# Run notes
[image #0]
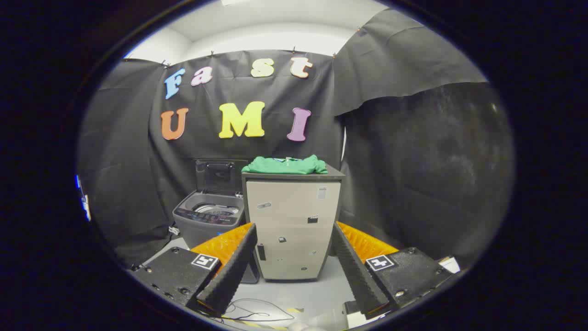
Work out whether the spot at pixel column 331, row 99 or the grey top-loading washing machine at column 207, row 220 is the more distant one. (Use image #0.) the spot at pixel column 331, row 99
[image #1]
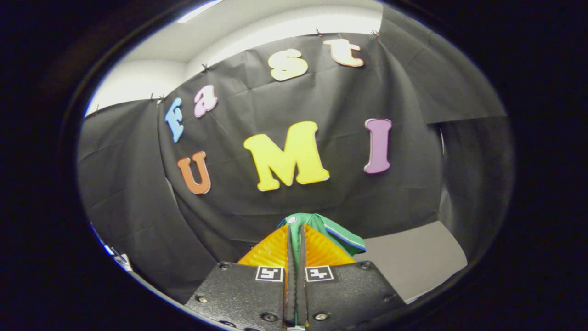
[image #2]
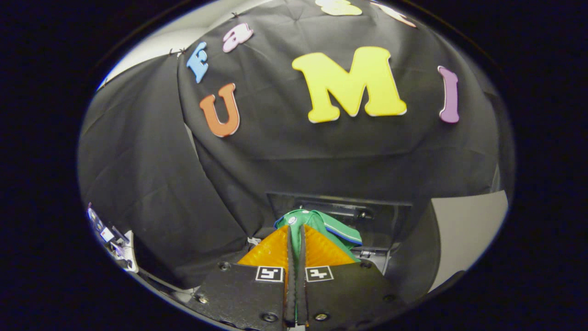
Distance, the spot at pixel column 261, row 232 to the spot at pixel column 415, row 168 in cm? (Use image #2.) 119.2 centimetres
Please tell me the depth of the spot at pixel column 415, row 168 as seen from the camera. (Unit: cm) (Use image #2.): 47.0 centimetres
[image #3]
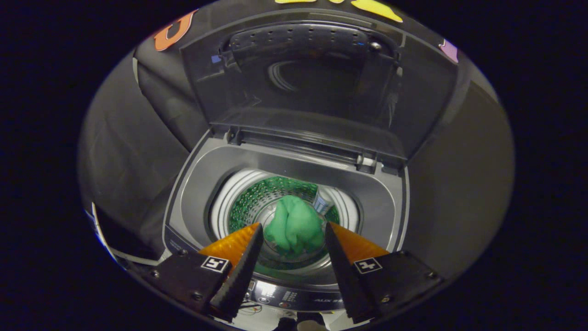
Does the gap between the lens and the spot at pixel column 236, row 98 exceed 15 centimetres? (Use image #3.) yes
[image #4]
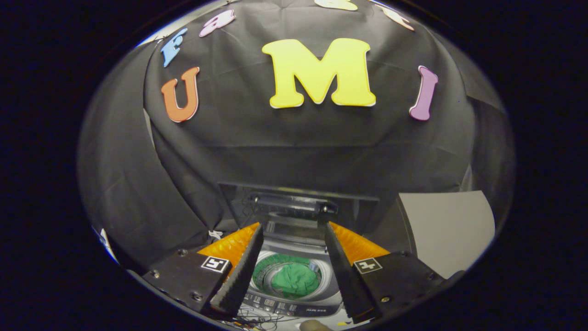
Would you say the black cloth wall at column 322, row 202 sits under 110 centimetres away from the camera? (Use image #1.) yes
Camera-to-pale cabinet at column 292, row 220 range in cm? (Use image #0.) 56.0 centimetres
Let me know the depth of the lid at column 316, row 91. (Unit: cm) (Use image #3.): 17.7 centimetres
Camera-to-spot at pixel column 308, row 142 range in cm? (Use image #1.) 63.9 centimetres
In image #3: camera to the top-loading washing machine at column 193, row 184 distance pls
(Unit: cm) 19.6 centimetres
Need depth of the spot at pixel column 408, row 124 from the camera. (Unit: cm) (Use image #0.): 47.8 centimetres
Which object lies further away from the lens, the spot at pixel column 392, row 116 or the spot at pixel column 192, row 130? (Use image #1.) the spot at pixel column 192, row 130
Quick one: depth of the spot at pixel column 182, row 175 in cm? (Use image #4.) 71.7 centimetres
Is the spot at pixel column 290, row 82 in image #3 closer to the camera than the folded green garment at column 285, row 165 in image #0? yes
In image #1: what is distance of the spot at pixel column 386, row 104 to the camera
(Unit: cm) 54.0 centimetres
